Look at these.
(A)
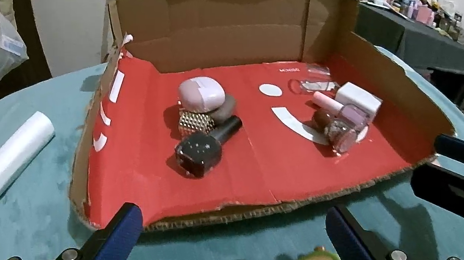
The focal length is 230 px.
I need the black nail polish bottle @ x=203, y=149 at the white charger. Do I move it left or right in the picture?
Right.

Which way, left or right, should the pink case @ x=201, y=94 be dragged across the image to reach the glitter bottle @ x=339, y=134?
Right.

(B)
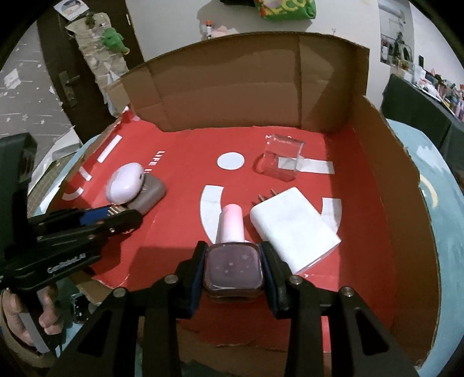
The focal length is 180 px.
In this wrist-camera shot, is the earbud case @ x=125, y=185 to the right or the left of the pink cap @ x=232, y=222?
Left.

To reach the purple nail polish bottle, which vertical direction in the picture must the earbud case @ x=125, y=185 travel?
Down.

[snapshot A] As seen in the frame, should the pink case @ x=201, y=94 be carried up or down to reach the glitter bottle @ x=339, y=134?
Down.

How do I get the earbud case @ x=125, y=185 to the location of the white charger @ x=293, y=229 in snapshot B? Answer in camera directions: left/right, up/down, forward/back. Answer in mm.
Right: 147 millimetres / down: 34 millimetres / back: 38 millimetres.

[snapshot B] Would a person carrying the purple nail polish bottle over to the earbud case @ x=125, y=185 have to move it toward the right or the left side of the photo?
Left.

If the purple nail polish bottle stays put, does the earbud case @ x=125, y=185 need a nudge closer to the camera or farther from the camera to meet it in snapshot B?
Closer.

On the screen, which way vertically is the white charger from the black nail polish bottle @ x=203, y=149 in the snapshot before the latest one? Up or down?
Up.

